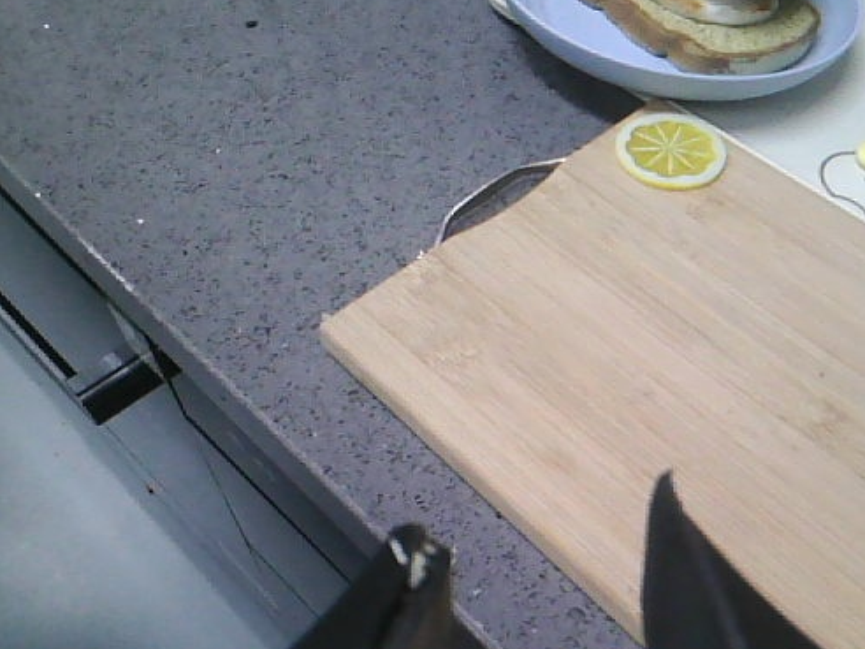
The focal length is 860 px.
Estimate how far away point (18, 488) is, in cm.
118.3
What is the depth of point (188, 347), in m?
0.387
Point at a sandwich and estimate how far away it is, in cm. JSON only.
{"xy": [709, 6], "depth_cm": 49.2}
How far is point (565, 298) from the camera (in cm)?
39.6
